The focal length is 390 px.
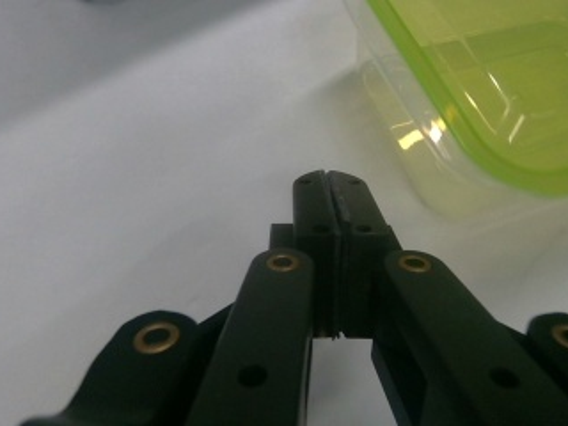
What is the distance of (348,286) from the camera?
8.4 cm

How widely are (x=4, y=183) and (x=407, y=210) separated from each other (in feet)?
0.47

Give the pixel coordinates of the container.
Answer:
(536,80)

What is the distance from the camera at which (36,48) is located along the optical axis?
0.534 feet

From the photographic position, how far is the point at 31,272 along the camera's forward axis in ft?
0.41

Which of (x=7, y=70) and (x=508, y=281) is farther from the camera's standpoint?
(x=7, y=70)

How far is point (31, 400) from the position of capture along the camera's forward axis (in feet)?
0.36

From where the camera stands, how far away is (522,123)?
0.540 feet

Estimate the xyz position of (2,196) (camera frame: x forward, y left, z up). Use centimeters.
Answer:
(13.5, 9.6, 0.6)

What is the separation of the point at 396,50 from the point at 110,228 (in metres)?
0.11

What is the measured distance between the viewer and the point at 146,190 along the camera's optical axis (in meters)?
0.14

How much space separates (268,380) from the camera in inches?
2.00

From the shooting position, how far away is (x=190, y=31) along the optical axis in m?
0.17

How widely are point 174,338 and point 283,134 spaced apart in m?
0.11

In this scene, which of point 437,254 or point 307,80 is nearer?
point 437,254

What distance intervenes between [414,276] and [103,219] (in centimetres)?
10.6

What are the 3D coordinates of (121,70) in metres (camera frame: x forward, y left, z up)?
(0.161, 0.067, 0.059)

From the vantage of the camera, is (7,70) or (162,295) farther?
(7,70)
